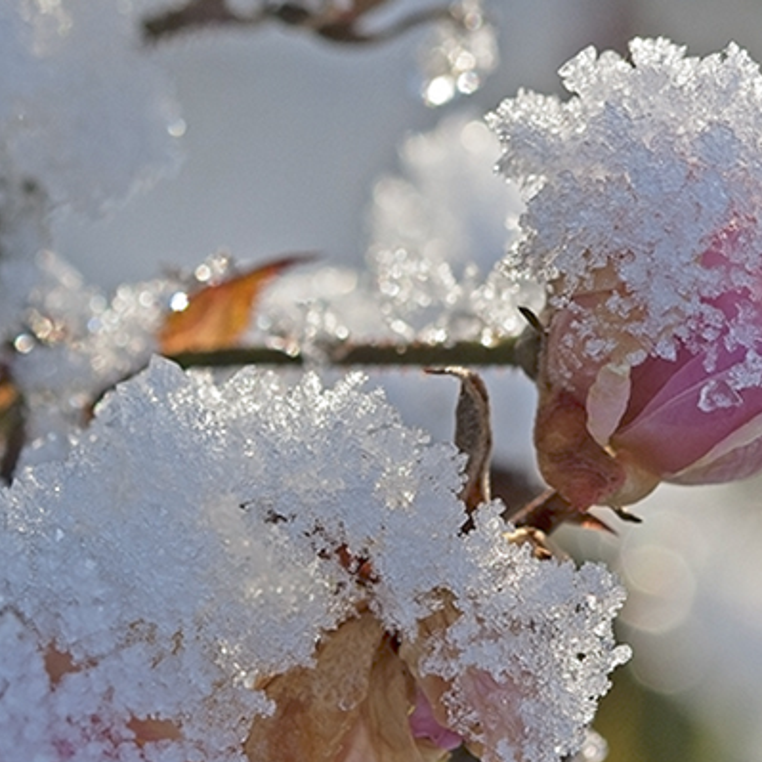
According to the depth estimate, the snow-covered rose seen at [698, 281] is 7.2 inches from the camera.
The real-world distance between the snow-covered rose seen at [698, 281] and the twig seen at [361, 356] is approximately 1.7 inches.
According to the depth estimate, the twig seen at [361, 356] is 8.6 inches from the camera.
